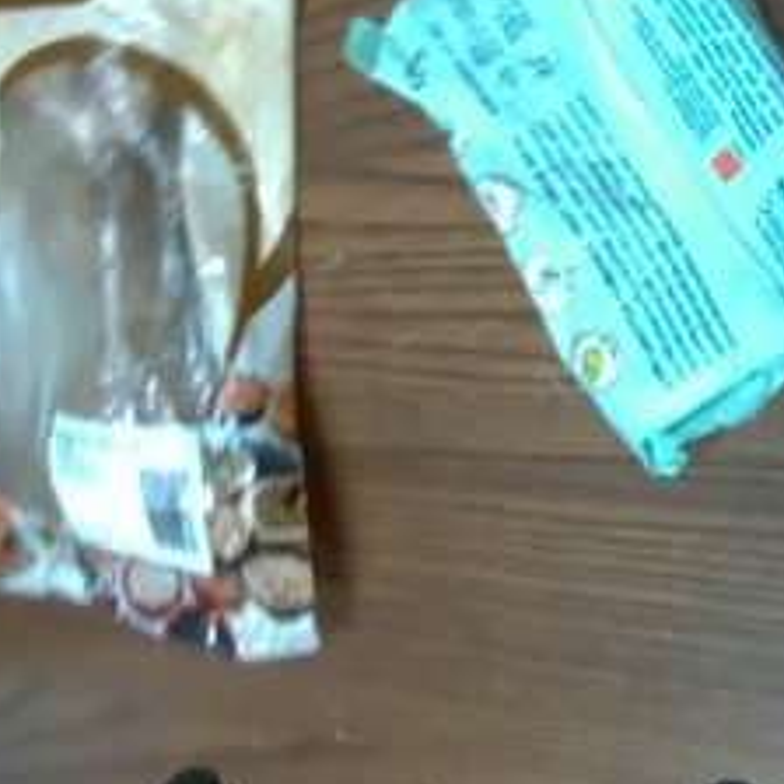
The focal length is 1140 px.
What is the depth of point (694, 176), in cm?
22.0
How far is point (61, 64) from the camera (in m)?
0.273
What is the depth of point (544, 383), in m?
0.272
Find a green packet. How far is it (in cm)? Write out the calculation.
Location: (708, 246)
Edge pixels: (510, 245), (775, 50)
Span in pixels = √((775 − 510)² + (245 − 50)²) = 329 px
Real span ≈ 6.3 cm
Distance from the camera = focal length × real span ÷ span in pixels = 1140 × 6.3 ÷ 329 = 21.8 cm
